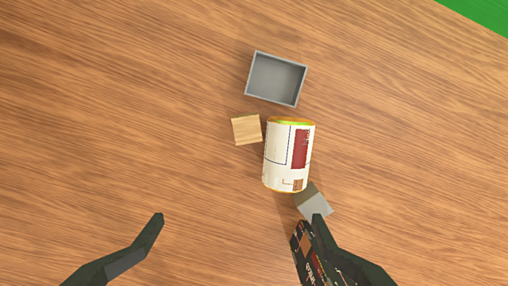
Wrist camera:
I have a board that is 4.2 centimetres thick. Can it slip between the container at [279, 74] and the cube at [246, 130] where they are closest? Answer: No.
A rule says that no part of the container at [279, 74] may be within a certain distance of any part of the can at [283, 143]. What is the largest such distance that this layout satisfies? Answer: 1.7 centimetres.
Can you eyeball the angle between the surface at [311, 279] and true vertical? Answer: 0°.
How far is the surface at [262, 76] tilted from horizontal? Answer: 0°.
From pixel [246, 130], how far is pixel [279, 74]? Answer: 10.9 centimetres.
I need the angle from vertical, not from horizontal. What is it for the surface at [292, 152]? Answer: 89°.
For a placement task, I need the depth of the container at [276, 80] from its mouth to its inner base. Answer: 2.7 centimetres.
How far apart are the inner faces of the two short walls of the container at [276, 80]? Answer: 7.8 centimetres.
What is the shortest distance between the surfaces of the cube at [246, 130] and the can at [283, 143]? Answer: 0.5 centimetres.
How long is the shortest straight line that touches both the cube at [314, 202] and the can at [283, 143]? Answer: 2.3 centimetres.
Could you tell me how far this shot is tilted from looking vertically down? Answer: 14°.
